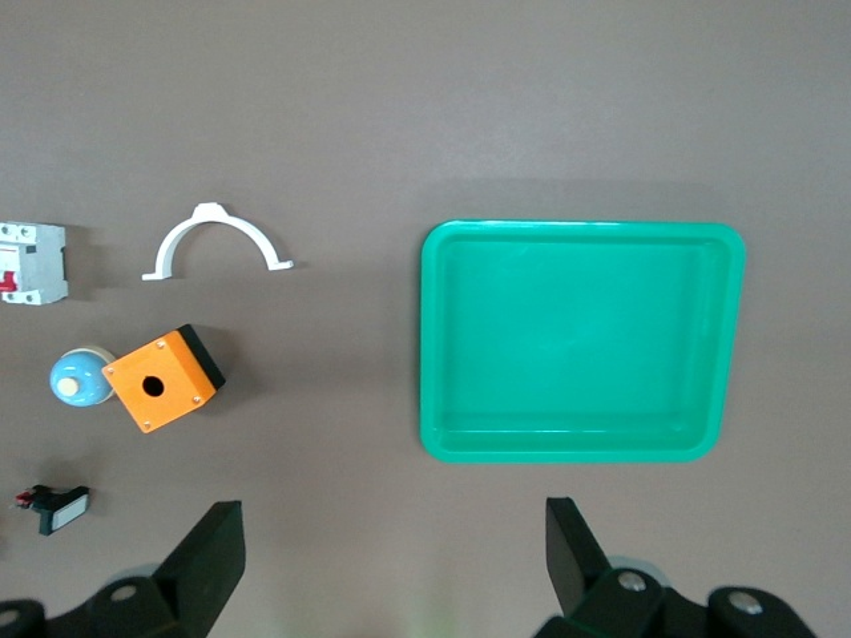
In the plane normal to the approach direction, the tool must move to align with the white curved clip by 21 cm to the left and 13 cm up.
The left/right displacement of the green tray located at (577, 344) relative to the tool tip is 18 cm to the right.
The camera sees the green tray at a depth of 57 cm.
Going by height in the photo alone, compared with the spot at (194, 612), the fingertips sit higher.
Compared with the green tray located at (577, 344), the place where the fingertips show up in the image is lower.
